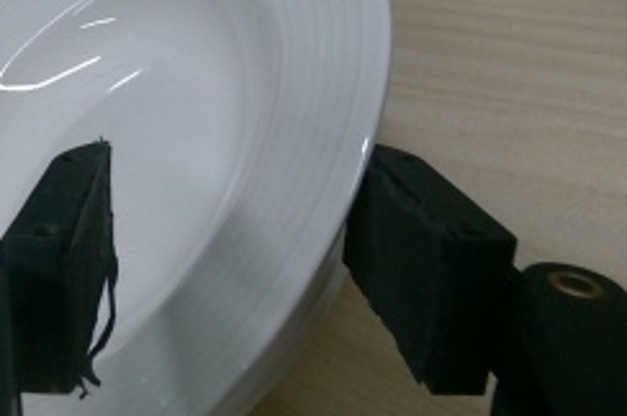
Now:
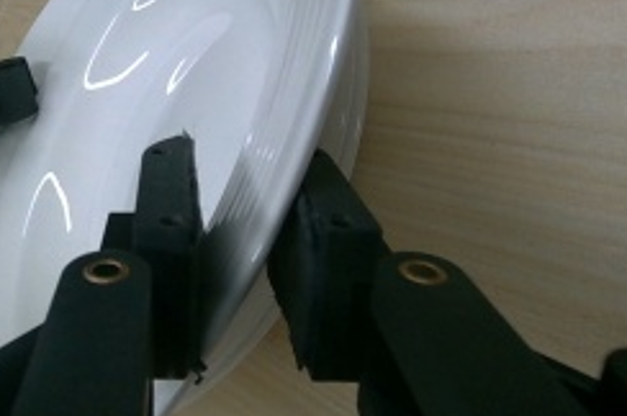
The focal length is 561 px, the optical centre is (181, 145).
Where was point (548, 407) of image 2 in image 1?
on the gripper
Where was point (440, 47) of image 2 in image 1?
[423, 149]
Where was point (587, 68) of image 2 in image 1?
[565, 202]
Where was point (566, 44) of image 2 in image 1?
[546, 175]
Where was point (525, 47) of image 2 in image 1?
[507, 169]
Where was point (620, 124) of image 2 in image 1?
[593, 263]
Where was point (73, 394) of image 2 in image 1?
on the gripper
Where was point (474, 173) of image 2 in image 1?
hidden
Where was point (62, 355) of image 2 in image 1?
on the gripper
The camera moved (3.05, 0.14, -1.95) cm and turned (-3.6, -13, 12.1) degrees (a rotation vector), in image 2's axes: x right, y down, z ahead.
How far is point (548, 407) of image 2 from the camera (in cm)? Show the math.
Match in image 1: it moves with the camera, so can't triangulate
Estimated depth ~ 5.0 cm
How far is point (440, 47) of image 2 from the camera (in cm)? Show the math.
Match in image 1: (423, 149)
Lens distortion: small
With the camera's turn undone = (423, 149) rotated by (3.6, 13, -12.1) degrees = (585, 39)
Disparity in x = 585 - 440 = 145 px
Pixels from centre = 585 - 181 = 404 px
Depth = (focal length * move right - pixels from centre * move ahead) / disparity = (561 * 3.05 - 404 * (-1.95)) / 145 = (1711.05 - (-787.8)) / 145 = 2498.85 / 145 = 17.2 cm
